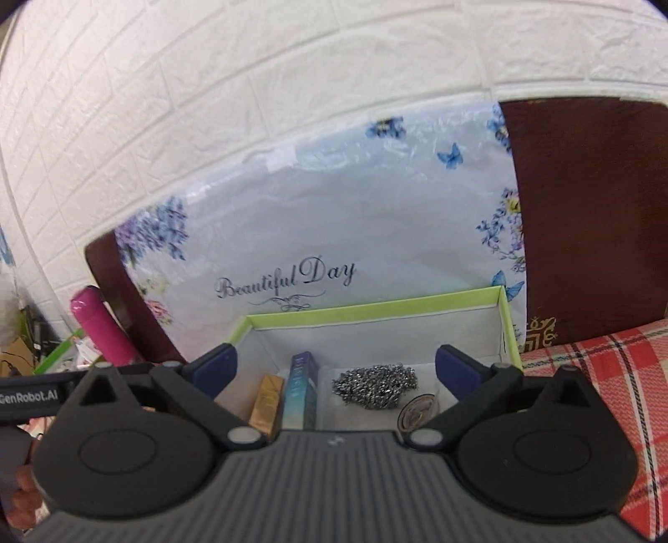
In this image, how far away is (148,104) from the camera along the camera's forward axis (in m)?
0.273

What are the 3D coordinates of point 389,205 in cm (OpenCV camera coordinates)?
(4.4, -5.3, 24.5)

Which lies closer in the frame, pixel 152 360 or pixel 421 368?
pixel 421 368

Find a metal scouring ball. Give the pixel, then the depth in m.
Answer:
[376,384], 0.278 m

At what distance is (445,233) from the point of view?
0.243 m

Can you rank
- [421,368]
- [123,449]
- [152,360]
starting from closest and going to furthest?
[123,449] → [421,368] → [152,360]

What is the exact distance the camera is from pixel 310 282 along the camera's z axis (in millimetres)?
303

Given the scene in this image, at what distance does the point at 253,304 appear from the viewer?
0.341 m

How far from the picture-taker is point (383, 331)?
0.296 m

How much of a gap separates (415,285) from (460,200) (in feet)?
0.288

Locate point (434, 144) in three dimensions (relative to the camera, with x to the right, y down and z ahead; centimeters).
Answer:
(7.5, -9.6, 21.2)

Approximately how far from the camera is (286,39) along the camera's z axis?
214mm

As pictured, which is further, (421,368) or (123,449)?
(421,368)

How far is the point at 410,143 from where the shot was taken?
0.713 feet

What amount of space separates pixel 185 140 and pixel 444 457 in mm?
348

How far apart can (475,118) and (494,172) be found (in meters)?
0.044

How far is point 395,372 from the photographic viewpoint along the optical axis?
27.9 centimetres

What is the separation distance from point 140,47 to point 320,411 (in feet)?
1.513
